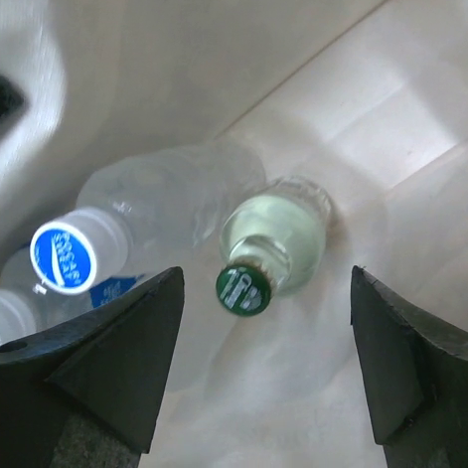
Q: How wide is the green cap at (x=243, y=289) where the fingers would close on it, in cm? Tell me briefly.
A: The green cap at (x=243, y=289) is roughly 3 cm across.
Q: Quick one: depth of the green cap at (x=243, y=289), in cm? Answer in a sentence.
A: The distance from the camera to the green cap at (x=243, y=289) is 18 cm.
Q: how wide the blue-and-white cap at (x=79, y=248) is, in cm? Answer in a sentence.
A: The width across the blue-and-white cap at (x=79, y=248) works out to 4 cm.
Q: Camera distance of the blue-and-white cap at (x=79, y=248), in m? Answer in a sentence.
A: The camera is separated from the blue-and-white cap at (x=79, y=248) by 0.15 m.
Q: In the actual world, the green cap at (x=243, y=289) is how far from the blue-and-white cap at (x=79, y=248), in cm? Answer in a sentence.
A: A straight line from the green cap at (x=243, y=289) to the blue-and-white cap at (x=79, y=248) would be 7 cm long.
